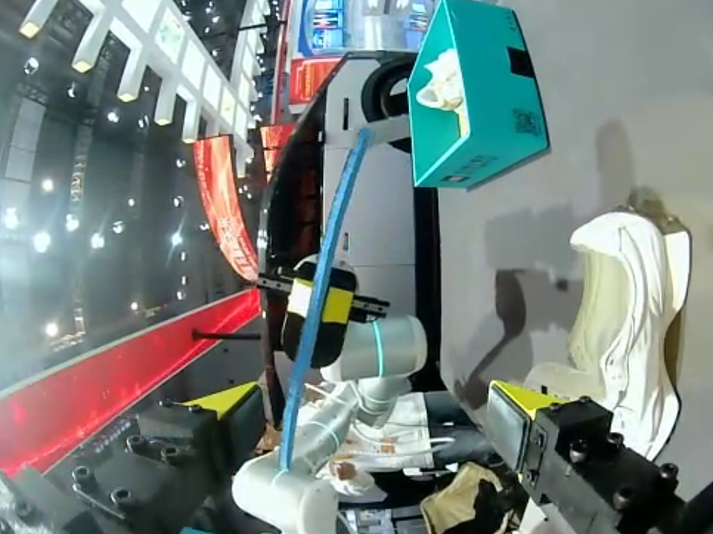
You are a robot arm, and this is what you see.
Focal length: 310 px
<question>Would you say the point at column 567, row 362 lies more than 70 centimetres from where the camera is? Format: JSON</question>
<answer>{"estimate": false}</answer>
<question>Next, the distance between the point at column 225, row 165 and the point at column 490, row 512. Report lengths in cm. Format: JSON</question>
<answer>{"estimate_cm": 681}</answer>
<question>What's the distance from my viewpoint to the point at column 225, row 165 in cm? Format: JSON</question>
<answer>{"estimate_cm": 590}</answer>
